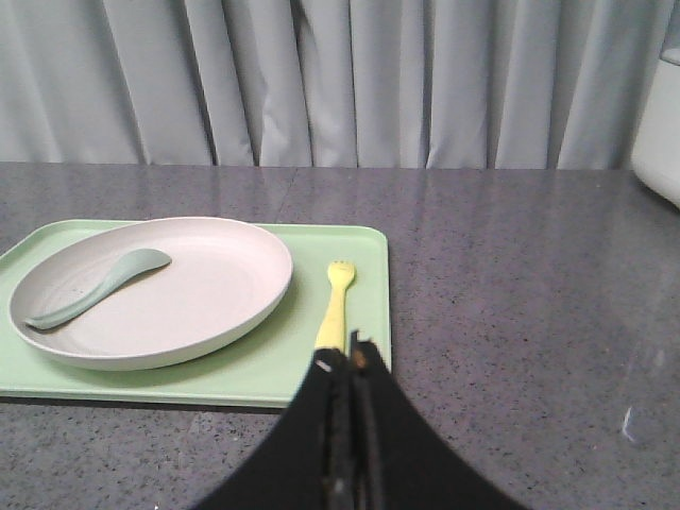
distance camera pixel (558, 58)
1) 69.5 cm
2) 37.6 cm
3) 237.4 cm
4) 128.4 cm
1) 69.5 cm
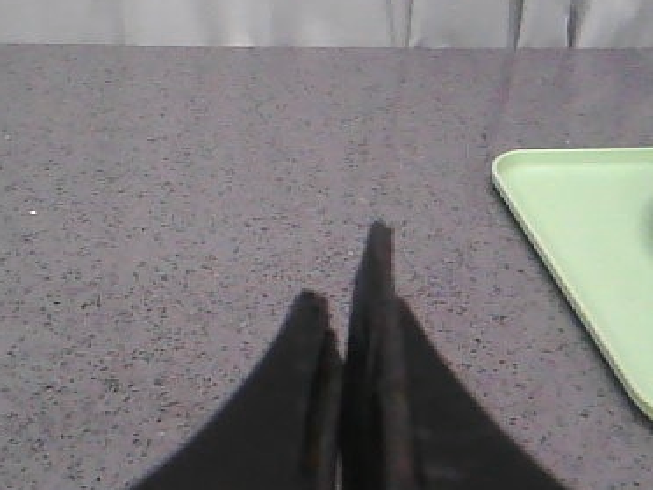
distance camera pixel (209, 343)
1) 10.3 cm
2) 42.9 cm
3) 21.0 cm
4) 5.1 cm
2) 42.9 cm
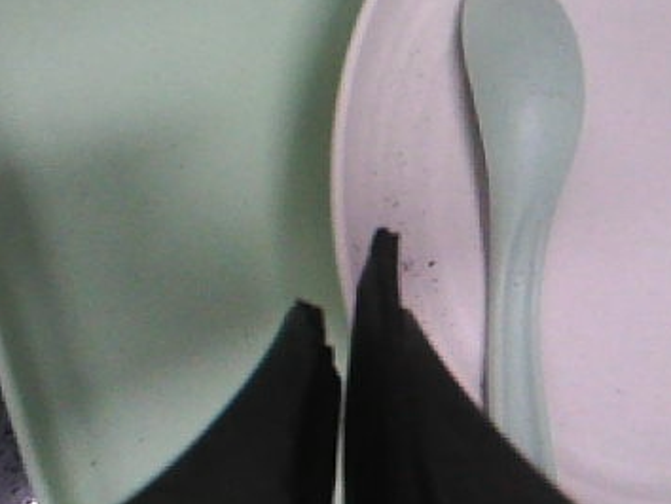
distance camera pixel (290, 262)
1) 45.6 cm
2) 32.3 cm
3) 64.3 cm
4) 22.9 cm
4) 22.9 cm
